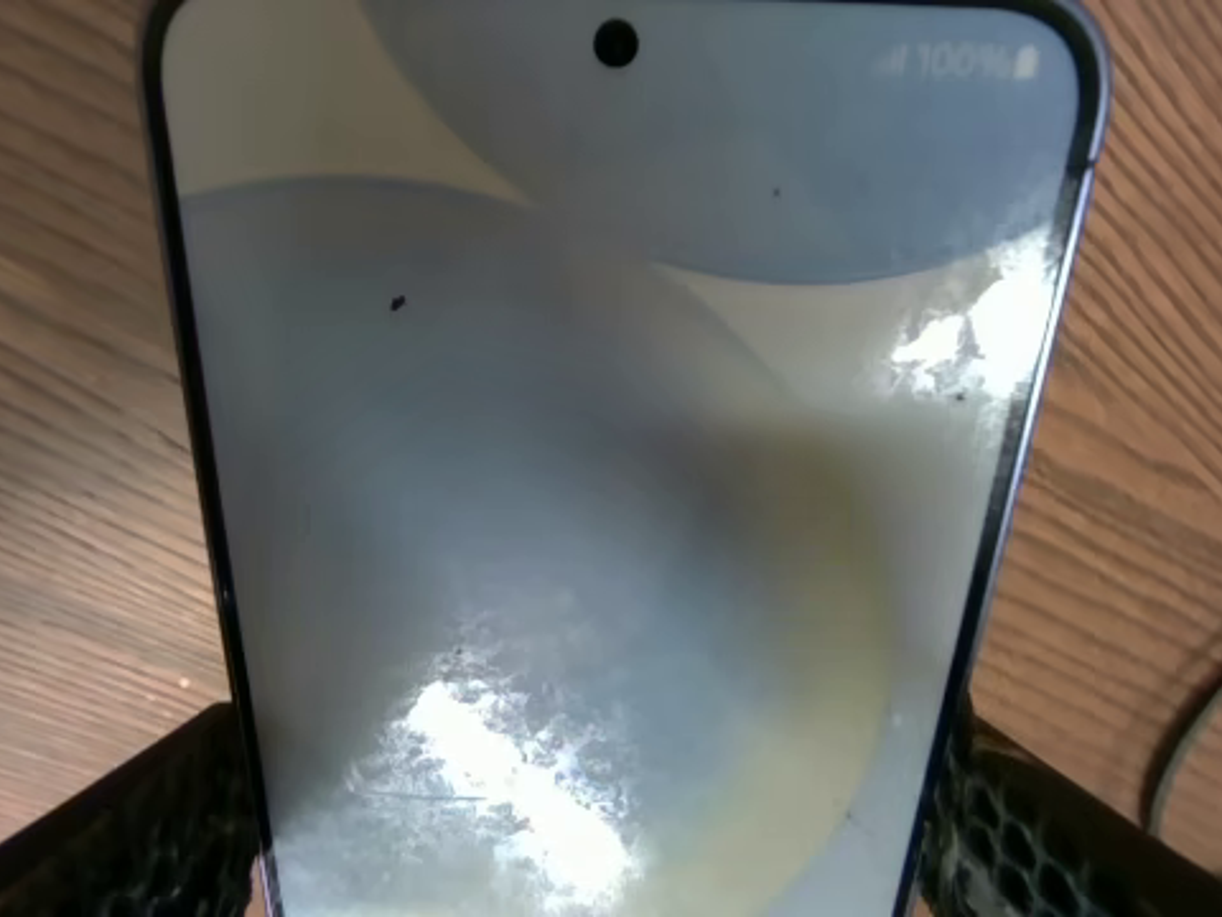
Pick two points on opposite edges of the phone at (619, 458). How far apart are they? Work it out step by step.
Real span ≈ 7.4 cm
Endpoints: (194, 458), (1022, 458)
Span in the image = 1022 − 194 = 828 px
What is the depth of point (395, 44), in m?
0.063
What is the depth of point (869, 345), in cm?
6.9
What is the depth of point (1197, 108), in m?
0.184
